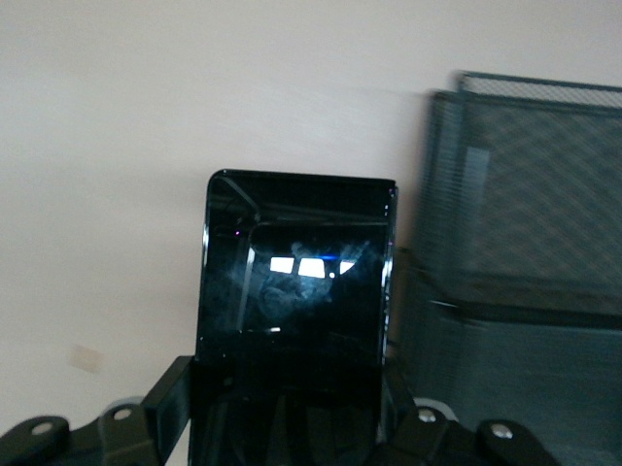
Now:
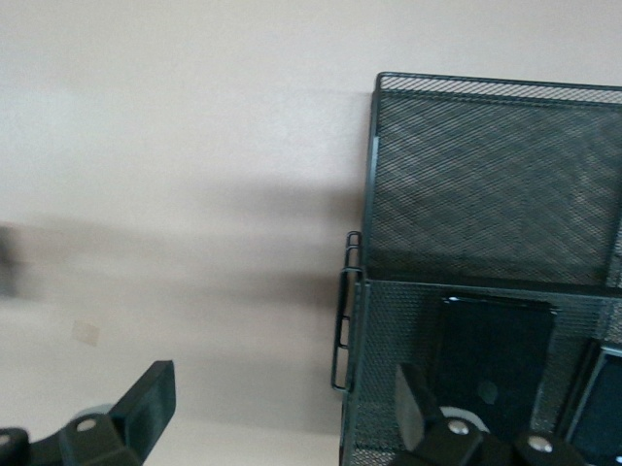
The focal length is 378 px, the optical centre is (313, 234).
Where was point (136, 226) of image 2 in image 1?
[152, 237]
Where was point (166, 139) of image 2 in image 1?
[192, 138]
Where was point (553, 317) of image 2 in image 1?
out of view
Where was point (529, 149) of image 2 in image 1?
[595, 162]
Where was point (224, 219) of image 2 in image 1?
hidden
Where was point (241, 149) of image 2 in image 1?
[279, 153]
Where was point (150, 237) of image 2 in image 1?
[168, 250]
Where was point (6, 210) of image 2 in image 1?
out of view
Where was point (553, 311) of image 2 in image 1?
out of view
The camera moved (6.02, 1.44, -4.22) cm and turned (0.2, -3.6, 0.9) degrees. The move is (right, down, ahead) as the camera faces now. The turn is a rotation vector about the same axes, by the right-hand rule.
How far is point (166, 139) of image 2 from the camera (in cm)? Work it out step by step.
Match in image 1: (192, 138)
Lens distortion: small
Corrected for the turn = (192, 138) rotated by (-0.2, 3.6, -0.9) degrees = (216, 143)
Shift in x = 216 − 166 = 50 px
Pixels from centre = 216 − 313 = -97 px
Depth = (focal length × move right − pixels from centre × move ahead) / shift = (378 × 6.02 − (-97) × (-4.22)) / 50 = (2275.56 − 409.34) / 50 = 1866.22 / 50 = 37.3 cm
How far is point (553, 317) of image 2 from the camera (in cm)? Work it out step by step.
Match in image 1: out of view, so can't triangulate
Estimated depth ≈ 23.5 cm
